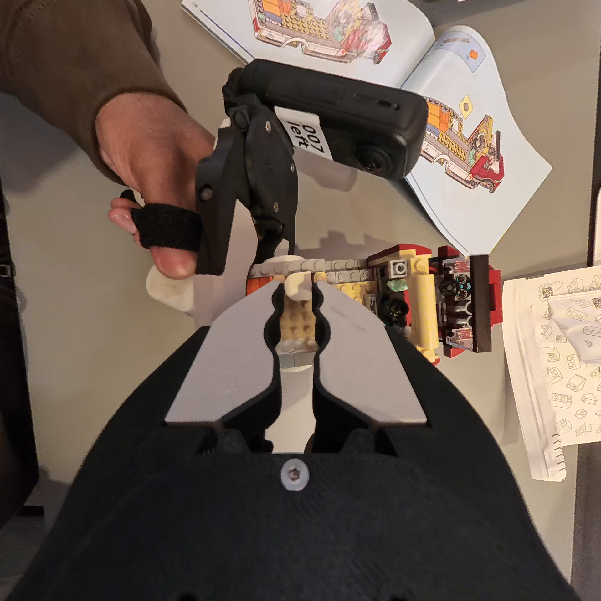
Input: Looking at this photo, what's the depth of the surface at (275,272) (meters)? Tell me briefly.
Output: Relative to the camera, the surface at (275,272) sits at a depth of 0.150 meters.
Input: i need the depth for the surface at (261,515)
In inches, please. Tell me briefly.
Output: The surface at (261,515) lies at roughly 1.8 inches from the camera.
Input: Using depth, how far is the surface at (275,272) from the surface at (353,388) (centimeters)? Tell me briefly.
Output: The surface at (275,272) and the surface at (353,388) sit about 9.4 centimeters from each other.
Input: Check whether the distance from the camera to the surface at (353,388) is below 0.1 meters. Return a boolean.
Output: true
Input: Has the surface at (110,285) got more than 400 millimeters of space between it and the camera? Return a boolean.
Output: false
